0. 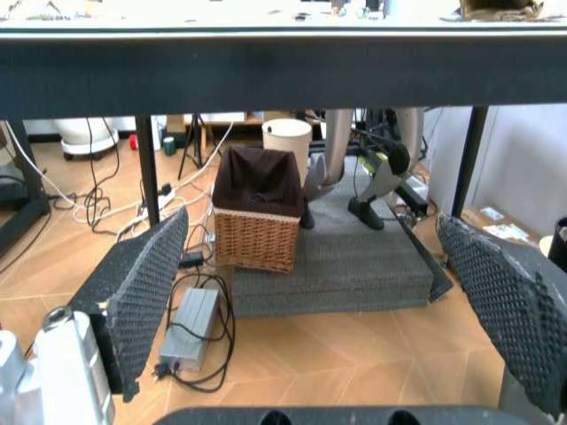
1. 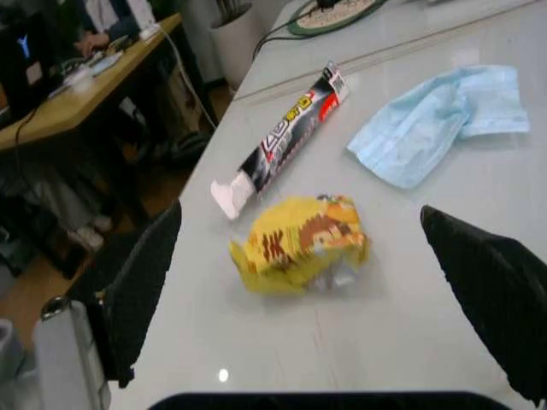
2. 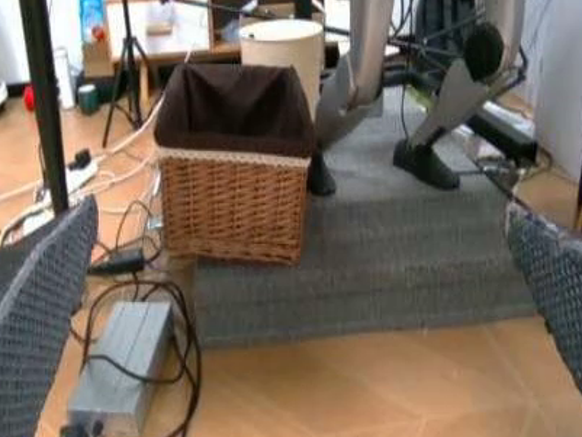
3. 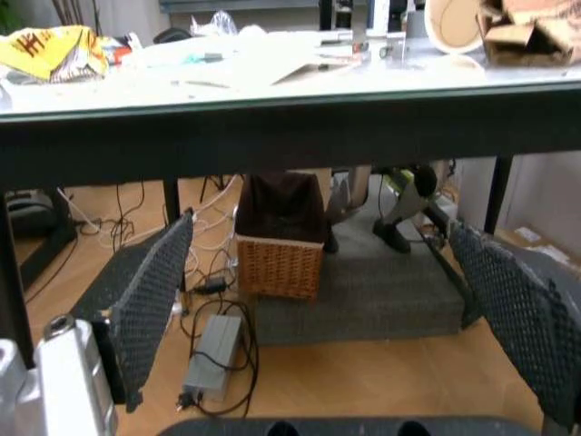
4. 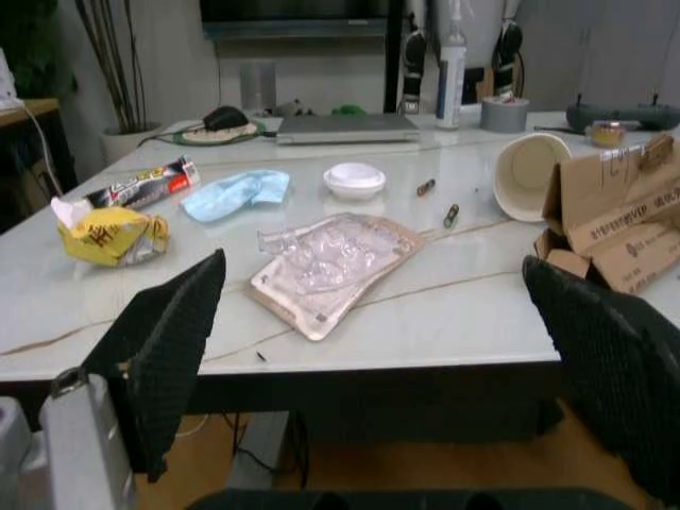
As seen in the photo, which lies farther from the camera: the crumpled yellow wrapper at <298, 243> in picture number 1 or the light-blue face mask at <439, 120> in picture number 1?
That would be the light-blue face mask.
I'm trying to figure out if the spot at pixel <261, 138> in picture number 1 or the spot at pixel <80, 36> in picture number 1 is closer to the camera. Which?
The spot at pixel <261, 138> in picture number 1 is closer.
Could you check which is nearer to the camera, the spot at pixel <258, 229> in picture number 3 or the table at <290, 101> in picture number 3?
The table at <290, 101> in picture number 3 is the nearer one.
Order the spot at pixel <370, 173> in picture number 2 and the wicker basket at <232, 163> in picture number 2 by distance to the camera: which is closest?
The wicker basket at <232, 163> in picture number 2 is nearer the lens.
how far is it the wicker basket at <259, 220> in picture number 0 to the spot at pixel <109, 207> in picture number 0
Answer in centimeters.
The distance is about 115.7 centimeters.
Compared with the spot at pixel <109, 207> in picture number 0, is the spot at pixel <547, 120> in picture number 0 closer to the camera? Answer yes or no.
Yes
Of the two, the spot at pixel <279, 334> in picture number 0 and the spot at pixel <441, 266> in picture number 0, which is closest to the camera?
the spot at pixel <279, 334> in picture number 0
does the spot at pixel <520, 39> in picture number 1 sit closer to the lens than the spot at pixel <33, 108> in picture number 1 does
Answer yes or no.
Yes
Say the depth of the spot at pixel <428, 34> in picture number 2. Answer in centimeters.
Approximately 216.4 centimeters.
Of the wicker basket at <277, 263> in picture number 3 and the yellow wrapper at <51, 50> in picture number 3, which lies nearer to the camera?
Pretty sure it's the yellow wrapper.
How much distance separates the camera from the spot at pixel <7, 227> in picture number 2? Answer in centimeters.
I'd estimate 138.2 centimeters.
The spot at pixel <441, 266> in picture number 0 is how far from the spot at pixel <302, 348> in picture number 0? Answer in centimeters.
Roughly 73.7 centimeters in a straight line.
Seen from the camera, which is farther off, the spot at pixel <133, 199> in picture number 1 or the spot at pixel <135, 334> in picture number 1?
It's the spot at pixel <133, 199> in picture number 1.
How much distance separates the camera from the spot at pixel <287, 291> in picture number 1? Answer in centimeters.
Around 21.6 centimeters.
